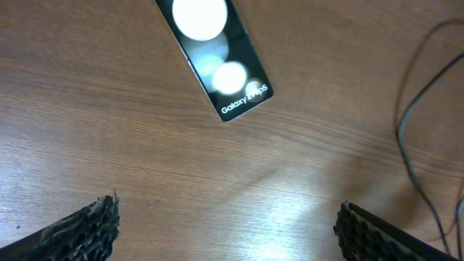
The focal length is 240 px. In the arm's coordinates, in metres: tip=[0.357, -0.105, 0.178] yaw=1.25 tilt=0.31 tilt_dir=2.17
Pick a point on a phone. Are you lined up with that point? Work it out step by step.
Phone: at (205, 25)
Spot straight below the gripper: (200, 125)
Offset right in the image ≈ 0.007 m
Offset up in the image ≈ 0.110 m
Image right, in the arm's axes = (cos(yaw), sin(yaw)) = (cos(1.25), sin(1.25)) = (0.315, 0.949)
Image up, in the arm's axes = (-sin(yaw), cos(yaw)) = (-0.949, 0.315)
Move = offset right × image right + offset up × image up = 0.007 × (0.315, 0.949) + 0.110 × (-0.949, 0.315) = (-0.102, 0.041) m
New position = tip + move = (0.357, -0.105) + (-0.102, 0.041) = (0.255, -0.064) m
Distance to move = √((-0.102)² + 0.041²) = 0.110 m
Lined up (within 0.02 m)? 0.110 ≥ 0.02, so no
